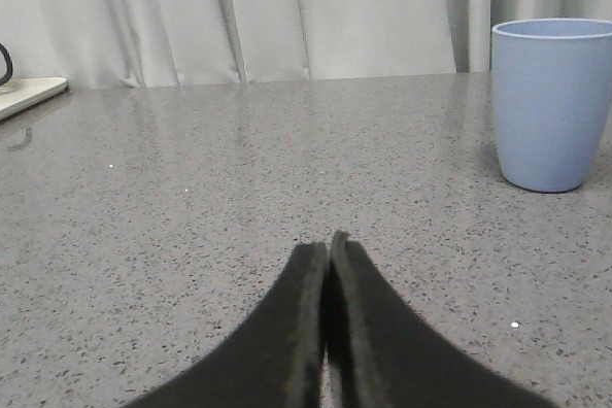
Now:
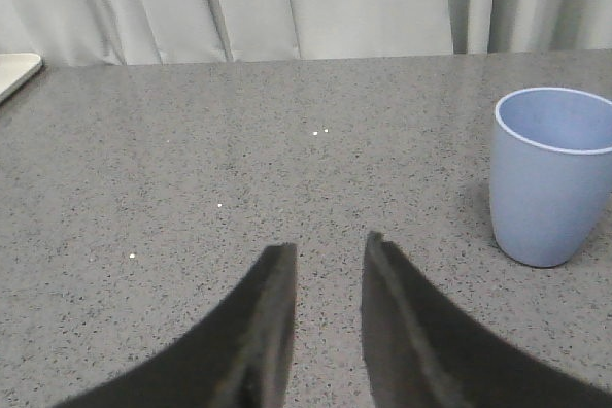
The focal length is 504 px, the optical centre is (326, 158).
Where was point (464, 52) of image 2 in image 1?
[466, 70]
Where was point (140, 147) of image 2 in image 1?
[154, 133]
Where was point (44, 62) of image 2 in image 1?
[69, 84]
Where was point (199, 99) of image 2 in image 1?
[213, 104]
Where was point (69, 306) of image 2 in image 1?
[72, 230]
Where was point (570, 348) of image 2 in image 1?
[587, 244]
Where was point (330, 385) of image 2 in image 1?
hidden
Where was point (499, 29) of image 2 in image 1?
hidden
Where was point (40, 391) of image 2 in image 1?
[34, 286]
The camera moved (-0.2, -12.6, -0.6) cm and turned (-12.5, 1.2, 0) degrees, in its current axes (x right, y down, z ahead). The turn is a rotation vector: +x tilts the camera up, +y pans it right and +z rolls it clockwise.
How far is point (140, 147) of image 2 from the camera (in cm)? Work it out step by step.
Same point in image 1: (154, 133)
Lens distortion: small
Corrected for the turn = (154, 133) rotated by (12.5, -1.2, 0) degrees = (136, 19)
Parallax in y = 19 − 147 = -128 px
Pixels from centre = 19 − 158 = -139 px
Depth = (focal length × move down − pixels from centre × move ahead) ÷ parallax = (504 × (-12.6) − (-139) × (-0.6)) ÷ (-128) = (-6350.4 − 83.4) ÷ (-128) = -6433.8 ÷ (-128) = 50.3 cm
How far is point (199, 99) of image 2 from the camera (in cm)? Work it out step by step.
Same point in image 1: (213, 104)
Lens distortion: small
Corrected for the turn = (213, 104) rotated by (12.5, -1.2, 0) degrees = (196, -12)
Parallax in y = -12 − 99 = -111 px
Pixels from centre = -12 − 158 = -170 px
Depth = (focal length × move down − pixels from centre × move ahead) ÷ parallax = (504 × (-12.6) − (-170) × (-0.6)) ÷ (-111) = (-6350.4 − 102) ÷ (-111) = -6452.4 ÷ (-111) = 58.1 cm
